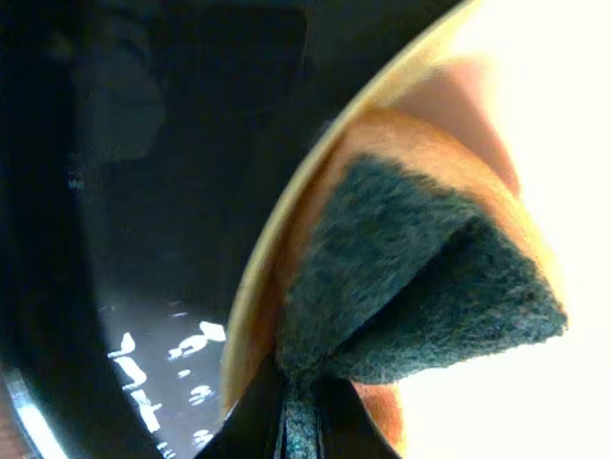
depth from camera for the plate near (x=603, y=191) 3.4 inches
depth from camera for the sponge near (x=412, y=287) 3.3 inches
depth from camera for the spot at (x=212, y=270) 3.6 inches
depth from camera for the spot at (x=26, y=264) 3.4 inches
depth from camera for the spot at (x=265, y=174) 3.3 inches
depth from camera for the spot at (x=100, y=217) 3.3 inches
